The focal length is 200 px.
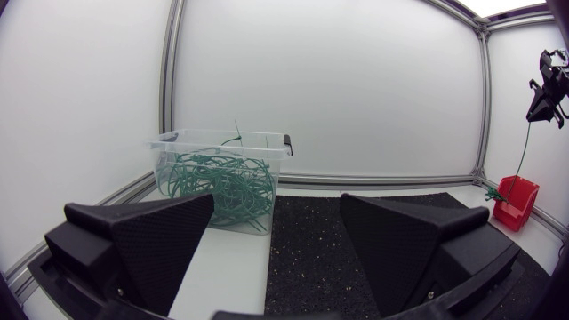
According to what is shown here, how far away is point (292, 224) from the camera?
387 millimetres

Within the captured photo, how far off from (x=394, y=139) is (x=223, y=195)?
1.904 ft

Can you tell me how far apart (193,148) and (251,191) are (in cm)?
12.3

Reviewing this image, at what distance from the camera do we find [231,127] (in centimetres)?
62.3

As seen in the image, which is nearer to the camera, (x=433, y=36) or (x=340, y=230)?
(x=340, y=230)

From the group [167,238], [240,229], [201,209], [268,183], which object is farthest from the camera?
[240,229]

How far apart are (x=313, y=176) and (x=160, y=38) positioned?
2.174 feet

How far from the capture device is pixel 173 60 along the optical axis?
1.813 feet

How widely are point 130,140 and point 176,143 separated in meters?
0.251

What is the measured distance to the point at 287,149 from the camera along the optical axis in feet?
1.052

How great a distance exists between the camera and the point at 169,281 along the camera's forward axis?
59 mm

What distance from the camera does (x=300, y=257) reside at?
0.288 m

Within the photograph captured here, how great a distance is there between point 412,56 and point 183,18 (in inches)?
32.36

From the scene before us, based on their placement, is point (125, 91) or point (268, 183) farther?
point (125, 91)

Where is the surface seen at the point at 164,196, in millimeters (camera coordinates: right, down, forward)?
(-231, 108, 364)

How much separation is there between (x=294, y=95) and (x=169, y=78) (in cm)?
40.5

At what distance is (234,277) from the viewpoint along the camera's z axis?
0.245 meters

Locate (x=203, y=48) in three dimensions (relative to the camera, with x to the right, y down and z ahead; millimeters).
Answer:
(-238, -316, 575)

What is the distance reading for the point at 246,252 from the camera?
1.008 ft

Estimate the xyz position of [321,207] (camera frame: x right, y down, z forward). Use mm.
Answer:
(109, 150, 461)

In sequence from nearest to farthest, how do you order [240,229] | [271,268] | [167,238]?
[167,238]
[271,268]
[240,229]

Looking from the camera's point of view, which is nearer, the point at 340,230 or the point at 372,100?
the point at 340,230

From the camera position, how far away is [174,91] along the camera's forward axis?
598 millimetres
